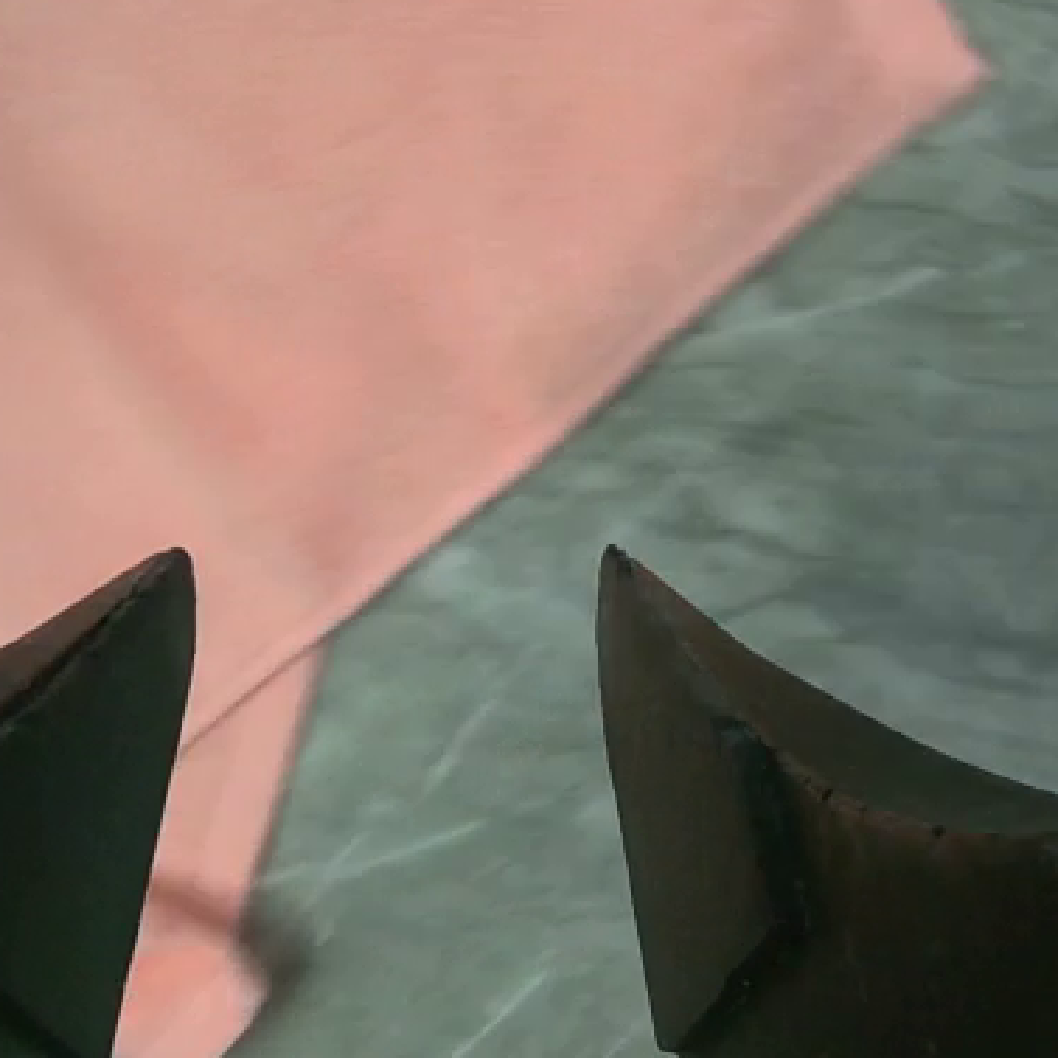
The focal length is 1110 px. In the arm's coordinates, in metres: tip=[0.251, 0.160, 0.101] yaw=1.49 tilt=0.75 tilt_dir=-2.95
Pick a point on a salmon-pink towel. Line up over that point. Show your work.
Salmon-pink towel: at (60, 183)
Spot straight below the gripper: (516, 463)
Gap right in the picture ≈ -0.101 m
Gap up in the picture ≈ 0.061 m
Picture right, in the arm's axes = (cos(yaw), sin(yaw)) = (cos(1.49), sin(1.49)) = (0.081, 0.997)
Picture up, in the arm's axes = (-sin(yaw), cos(yaw)) = (-0.997, 0.081)
Move = gap right × picture right + gap up × picture up = -0.101 × (0.081, 0.997) + 0.061 × (-0.997, 0.081) = (-0.069, -0.096) m
Goal = tip + move = (0.251, 0.160) + (-0.069, -0.096) = (0.182, 0.064) m
Distance to move = √((-0.069)² + (-0.096)²) = 0.118 m
Lined up to begin with (within 0.02 m)? 0.118 ≥ 0.02, so no
